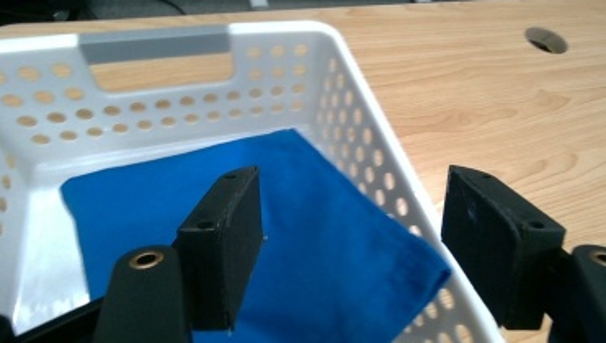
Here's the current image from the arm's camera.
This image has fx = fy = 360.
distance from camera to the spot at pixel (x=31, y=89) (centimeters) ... 20.1
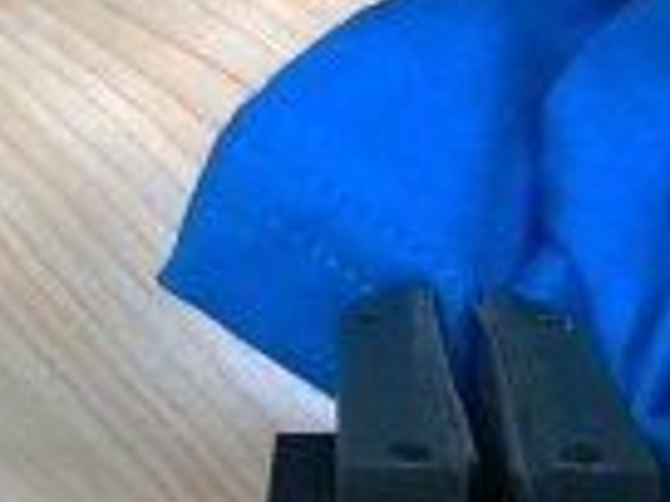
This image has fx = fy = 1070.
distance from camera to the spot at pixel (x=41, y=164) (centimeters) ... 24.5
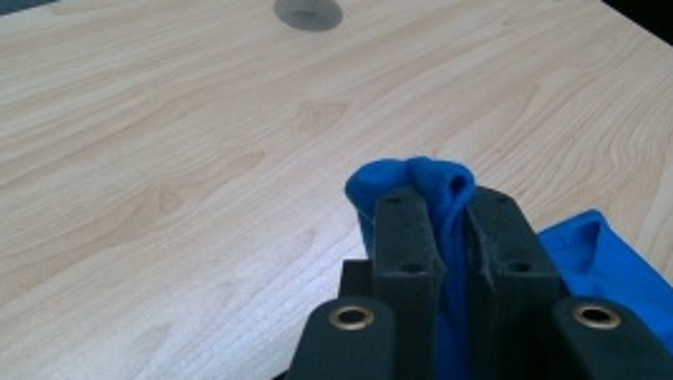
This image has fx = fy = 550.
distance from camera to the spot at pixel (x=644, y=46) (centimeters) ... 44.2
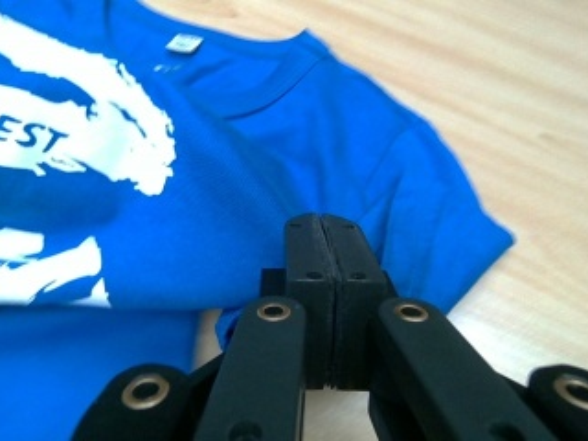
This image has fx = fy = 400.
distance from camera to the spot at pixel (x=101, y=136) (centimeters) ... 14.2
